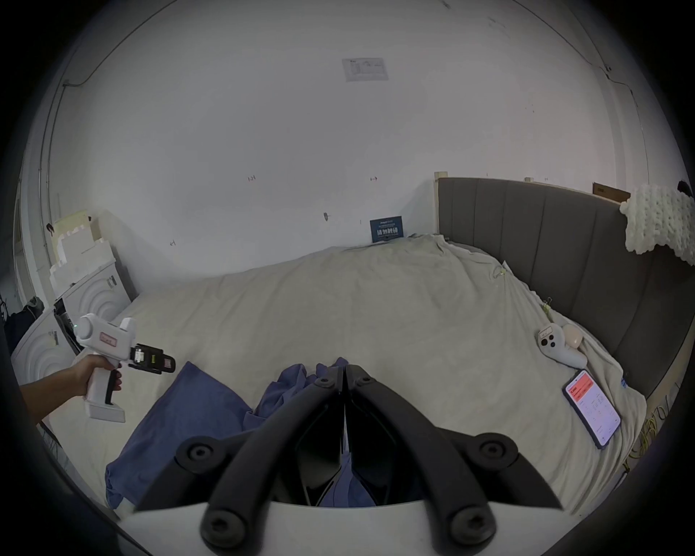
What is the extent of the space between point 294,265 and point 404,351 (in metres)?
0.691

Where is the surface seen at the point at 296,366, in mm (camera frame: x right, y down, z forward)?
(-98, 168, 363)

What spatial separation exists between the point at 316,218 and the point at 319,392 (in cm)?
103.5

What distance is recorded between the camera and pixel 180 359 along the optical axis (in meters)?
0.427

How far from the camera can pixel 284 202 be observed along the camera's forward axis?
3.222 ft

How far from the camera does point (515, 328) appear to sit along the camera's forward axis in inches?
13.75

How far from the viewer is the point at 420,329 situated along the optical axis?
43.0 cm

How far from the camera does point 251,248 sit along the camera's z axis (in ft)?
3.471

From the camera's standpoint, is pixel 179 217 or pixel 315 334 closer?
pixel 315 334

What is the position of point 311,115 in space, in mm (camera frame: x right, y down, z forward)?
(-181, -807, 803)

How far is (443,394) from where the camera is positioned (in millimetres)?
287

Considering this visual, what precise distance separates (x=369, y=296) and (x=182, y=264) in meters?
1.211

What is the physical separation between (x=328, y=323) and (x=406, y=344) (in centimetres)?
20.3

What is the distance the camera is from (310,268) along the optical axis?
86.8cm

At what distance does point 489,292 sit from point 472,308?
0.092 m

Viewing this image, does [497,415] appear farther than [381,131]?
No

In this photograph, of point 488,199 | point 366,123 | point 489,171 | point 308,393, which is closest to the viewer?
point 308,393

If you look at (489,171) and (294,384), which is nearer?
(294,384)

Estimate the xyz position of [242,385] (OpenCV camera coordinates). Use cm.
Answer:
(-22.2, 22.5, 36.0)

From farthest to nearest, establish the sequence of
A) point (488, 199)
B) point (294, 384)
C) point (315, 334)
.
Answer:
point (488, 199), point (315, 334), point (294, 384)

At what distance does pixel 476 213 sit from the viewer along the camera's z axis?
0.652 meters

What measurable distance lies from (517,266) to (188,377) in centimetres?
95.0

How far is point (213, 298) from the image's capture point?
29.73 inches
